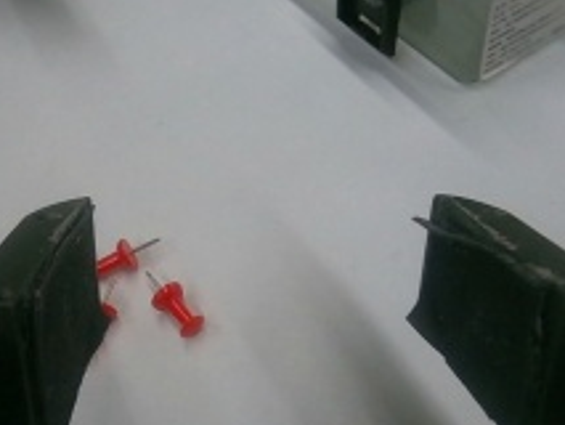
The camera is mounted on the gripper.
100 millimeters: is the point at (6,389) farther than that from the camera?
no
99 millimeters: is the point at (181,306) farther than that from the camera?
yes
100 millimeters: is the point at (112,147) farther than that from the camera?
yes
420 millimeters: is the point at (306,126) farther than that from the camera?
no
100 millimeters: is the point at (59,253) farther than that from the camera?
no
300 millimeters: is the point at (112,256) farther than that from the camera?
no
